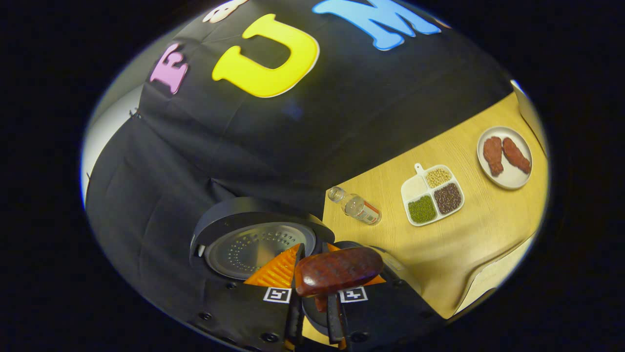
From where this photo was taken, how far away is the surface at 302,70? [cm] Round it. 31 centimetres
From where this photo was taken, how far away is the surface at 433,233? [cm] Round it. 27 centimetres
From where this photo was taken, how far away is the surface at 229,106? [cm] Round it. 40 centimetres
